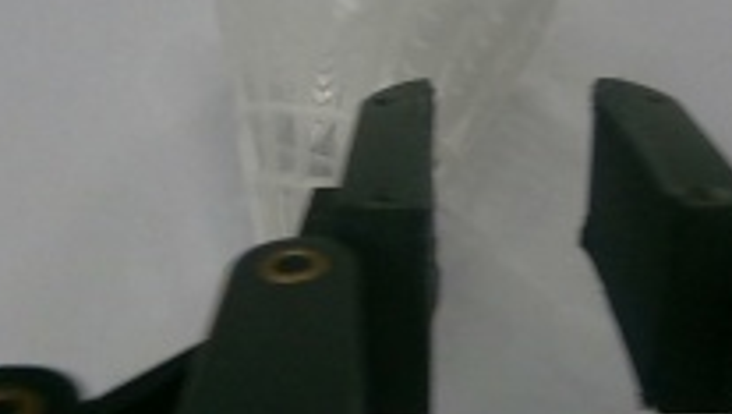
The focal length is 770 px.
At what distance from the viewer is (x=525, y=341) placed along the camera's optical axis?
14.0 cm

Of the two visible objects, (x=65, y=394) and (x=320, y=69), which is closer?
(x=65, y=394)

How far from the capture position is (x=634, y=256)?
8.5cm

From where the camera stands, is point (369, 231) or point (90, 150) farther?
point (90, 150)

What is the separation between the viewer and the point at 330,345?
0.214 feet

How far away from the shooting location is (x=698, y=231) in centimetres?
7.4

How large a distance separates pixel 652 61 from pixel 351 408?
12.8cm

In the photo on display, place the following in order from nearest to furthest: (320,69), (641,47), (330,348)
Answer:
1. (330,348)
2. (320,69)
3. (641,47)

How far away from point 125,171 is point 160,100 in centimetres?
1.8

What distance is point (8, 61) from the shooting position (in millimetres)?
185

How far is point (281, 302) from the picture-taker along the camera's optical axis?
0.231 feet

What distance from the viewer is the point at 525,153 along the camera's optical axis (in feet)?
0.510

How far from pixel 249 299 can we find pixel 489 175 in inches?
3.61

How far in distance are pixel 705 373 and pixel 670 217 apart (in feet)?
0.061

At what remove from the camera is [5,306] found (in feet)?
0.523

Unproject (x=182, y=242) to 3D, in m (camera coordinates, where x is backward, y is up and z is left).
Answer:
(-0.159, -0.007, 0.036)

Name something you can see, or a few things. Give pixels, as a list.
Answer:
- shuttlecock [373,5]

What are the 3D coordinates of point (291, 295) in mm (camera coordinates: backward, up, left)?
(-72, -8, 6)
